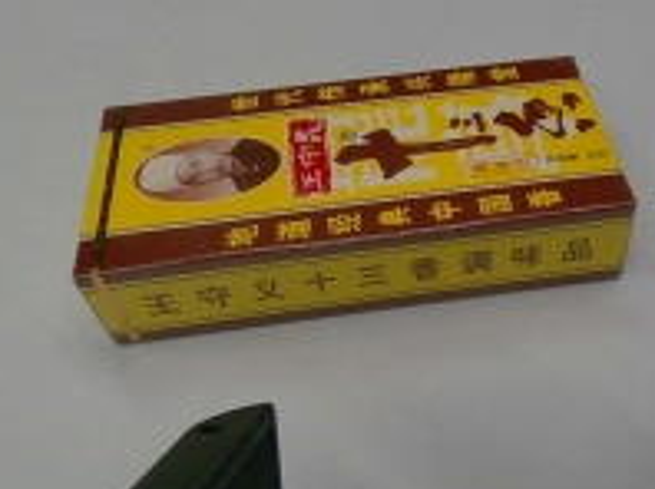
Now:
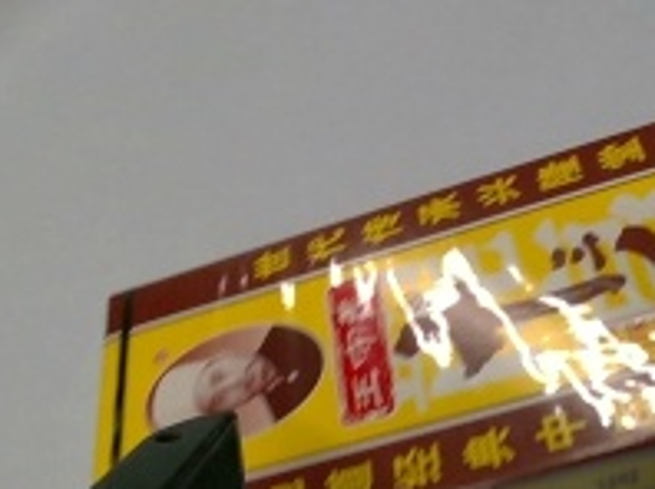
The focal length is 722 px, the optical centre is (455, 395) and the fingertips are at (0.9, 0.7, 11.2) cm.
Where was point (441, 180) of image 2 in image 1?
[375, 71]
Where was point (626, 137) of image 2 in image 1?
[508, 65]
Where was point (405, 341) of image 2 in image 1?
[342, 156]
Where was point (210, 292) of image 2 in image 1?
[192, 114]
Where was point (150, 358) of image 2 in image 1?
[139, 148]
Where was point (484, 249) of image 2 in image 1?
[404, 112]
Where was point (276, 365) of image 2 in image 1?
[242, 160]
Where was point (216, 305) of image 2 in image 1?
[196, 122]
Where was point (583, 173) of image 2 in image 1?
[477, 80]
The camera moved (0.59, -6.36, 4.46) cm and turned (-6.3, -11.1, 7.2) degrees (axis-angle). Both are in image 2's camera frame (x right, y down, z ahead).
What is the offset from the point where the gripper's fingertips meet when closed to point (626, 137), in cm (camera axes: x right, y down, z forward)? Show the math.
In image 1: (508, 65)
Lens distortion: small
Corrected for the turn = (508, 65) rotated by (6.3, 11.1, -7.2) degrees = (608, -62)
Parallax in y = -62 - 137 = -199 px
Pixels from centre = -62 - 395 = -457 px
Depth = (focal length * move down - pixels from centre * move ahead) / parallax = (722 * (-6.36) - (-457) * 4.46) / (-199) = (-4591.92 - (-2038.22)) / (-199) = -2553.7 / (-199) = 12.8 cm
Right of the camera = (x - centre x) * depth / focal length = (626 - 455) * 12.8 / 722 = 3.0 cm
Down from the camera = (y - centre y) * depth / focal length = (137 - 395) * 12.8 / 722 = -4.6 cm
Offset = (right, down, depth) - fingertips = (3.0, -4.6, 12.8) - (0.9, 0.7, 11.2) = (2.1, -5.3, 1.6) cm
Between the fingers? no
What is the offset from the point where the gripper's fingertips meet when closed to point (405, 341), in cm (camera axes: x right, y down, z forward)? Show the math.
In image 1: (342, 156)
Lens distortion: small
Corrected for the turn = (342, 156) rotated by (6.3, 11.1, -7.2) degrees = (446, 77)
Parallax in y = 77 - 341 = -264 px
Pixels from centre = 77 - 395 = -318 px
Depth = (focal length * move down - pixels from centre * move ahead) / parallax = (722 * (-6.36) - (-318) * 4.46) / (-264) = (-4591.92 - (-1418.28)) / (-264) = -3173.64 / (-264) = 12.0 cm
Right of the camera = (x - centre x) * depth / focal length = (405 - 455) * 12.0 / 722 = -0.8 cm
Down from the camera = (y - centre y) * depth / focal length = (341 - 395) * 12.0 / 722 = -0.9 cm
Offset = (right, down, depth) - fingertips = (-0.8, -0.9, 12.0) - (0.9, 0.7, 11.2) = (-1.7, -1.6, 0.8) cm
Between the fingers? maybe
